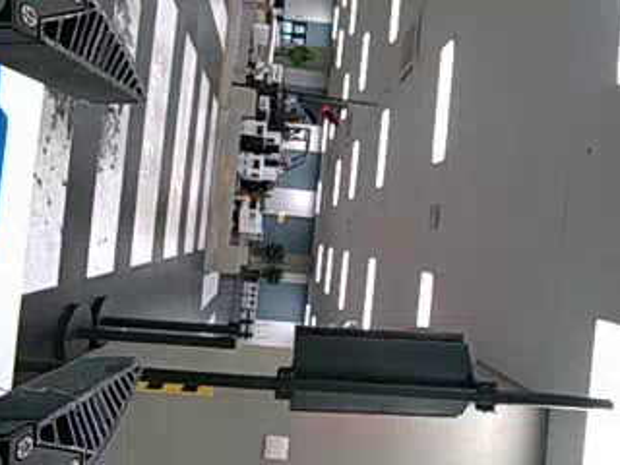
Q1. Between the surface at (x=59, y=204) and the surface at (x=456, y=388), which is nearer the lens?
A1. Closer: the surface at (x=456, y=388)

Q2. the surface at (x=134, y=117) further than 6 m from cam
Reply YES or NO.
A2. NO

Q3. What is the direct line distance between the surface at (x=351, y=376) and the surface at (x=533, y=188)?
A3. The distance is about 1.94 m.

Q4. Is the surface at (x=351, y=376) farther from the camera than the surface at (x=533, y=188)? Reply YES or NO.
A4. NO

Q5. Can you see whether the surface at (x=452, y=188) or the surface at (x=154, y=107) is farther from the camera?
A5. It's the surface at (x=452, y=188).

Q6. Kindly provide the distance between the surface at (x=456, y=388) and the surface at (x=154, y=107).
A6. Looks like 2.87 m.

Q7. What's the length of the vector from the surface at (x=59, y=204) to the surface at (x=452, y=188)?
A7. I'd say 3.35 m.

